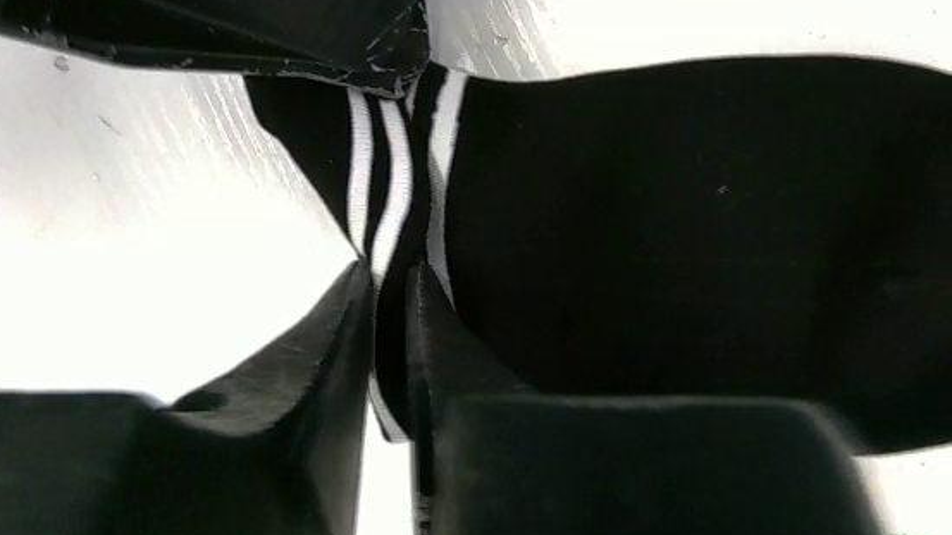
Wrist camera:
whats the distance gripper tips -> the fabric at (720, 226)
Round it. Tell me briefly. 0.07 m in a straight line.
